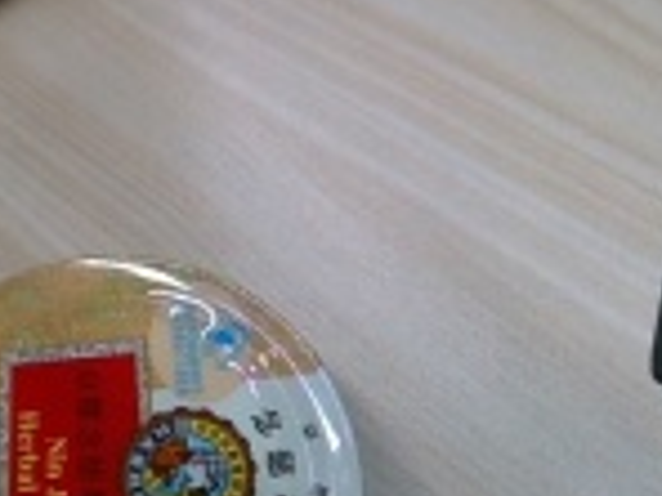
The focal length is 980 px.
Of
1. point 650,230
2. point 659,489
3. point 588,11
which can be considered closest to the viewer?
point 659,489

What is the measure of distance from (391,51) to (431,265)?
5.0cm

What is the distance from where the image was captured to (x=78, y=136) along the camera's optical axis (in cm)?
18.4

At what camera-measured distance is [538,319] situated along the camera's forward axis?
0.571ft

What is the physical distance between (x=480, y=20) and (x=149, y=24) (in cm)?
7.0

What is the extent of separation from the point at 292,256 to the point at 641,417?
6.2 cm

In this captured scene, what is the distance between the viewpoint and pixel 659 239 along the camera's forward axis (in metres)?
0.185

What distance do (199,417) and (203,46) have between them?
0.093m

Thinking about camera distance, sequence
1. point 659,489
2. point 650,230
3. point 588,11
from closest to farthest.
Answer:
1. point 659,489
2. point 650,230
3. point 588,11

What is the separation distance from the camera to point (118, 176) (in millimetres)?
180

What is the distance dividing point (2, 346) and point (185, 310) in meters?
0.026

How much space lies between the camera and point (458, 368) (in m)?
0.168

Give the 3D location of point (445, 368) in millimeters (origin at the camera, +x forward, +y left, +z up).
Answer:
(168, -18, -19)

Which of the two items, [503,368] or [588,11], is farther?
[588,11]

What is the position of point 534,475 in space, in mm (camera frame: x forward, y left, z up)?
(160, -30, -35)

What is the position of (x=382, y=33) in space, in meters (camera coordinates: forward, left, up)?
(0.204, -0.010, 0.045)

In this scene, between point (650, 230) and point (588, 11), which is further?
point (588, 11)

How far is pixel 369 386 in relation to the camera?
0.165 meters

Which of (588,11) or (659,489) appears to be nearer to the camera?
(659,489)

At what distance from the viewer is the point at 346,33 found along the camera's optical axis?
0.667 feet

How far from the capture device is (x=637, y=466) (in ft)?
0.533

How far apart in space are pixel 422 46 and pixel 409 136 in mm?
24

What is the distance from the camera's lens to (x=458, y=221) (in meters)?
0.182
